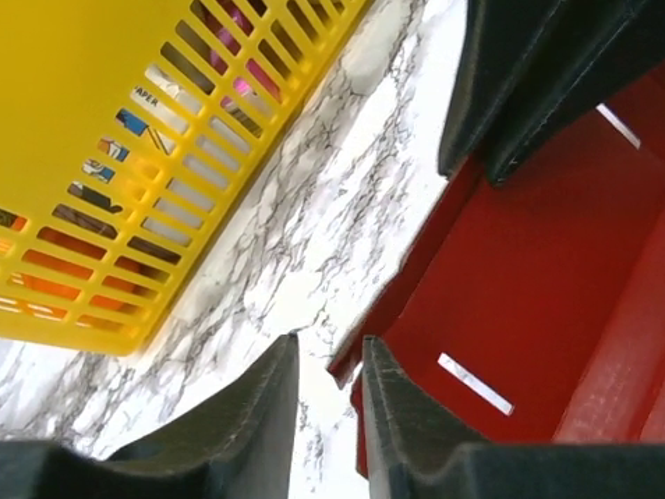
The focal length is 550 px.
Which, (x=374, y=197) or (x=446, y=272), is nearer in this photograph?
(x=446, y=272)

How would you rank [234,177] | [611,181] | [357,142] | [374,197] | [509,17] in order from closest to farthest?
[509,17]
[611,181]
[374,197]
[357,142]
[234,177]

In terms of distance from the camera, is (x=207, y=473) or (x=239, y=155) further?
(x=239, y=155)

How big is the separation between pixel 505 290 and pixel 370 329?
51 millimetres

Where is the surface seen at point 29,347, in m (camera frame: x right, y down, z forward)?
(-0.267, 0.087, 0.485)

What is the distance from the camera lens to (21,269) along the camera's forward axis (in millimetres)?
303

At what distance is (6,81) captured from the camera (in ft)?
0.87

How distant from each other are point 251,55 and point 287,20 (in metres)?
0.04

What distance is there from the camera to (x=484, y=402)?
0.576 ft

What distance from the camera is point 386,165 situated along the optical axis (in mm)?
333

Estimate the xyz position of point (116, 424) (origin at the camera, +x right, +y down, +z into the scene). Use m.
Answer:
(-0.150, 0.121, 0.376)

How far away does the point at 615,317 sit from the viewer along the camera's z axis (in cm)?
20.1

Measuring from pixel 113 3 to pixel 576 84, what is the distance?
0.24m

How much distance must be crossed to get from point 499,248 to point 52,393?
1.297 ft

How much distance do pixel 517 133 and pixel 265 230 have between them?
0.763 ft

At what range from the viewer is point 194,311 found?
0.38m

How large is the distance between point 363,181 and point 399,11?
0.448ft

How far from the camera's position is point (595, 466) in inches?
1.25

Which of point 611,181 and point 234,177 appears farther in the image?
point 234,177

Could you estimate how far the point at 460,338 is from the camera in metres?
0.18

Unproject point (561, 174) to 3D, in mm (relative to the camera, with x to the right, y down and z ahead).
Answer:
(81, -26, 192)

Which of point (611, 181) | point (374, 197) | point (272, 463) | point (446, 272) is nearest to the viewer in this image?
point (272, 463)

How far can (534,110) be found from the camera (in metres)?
0.16
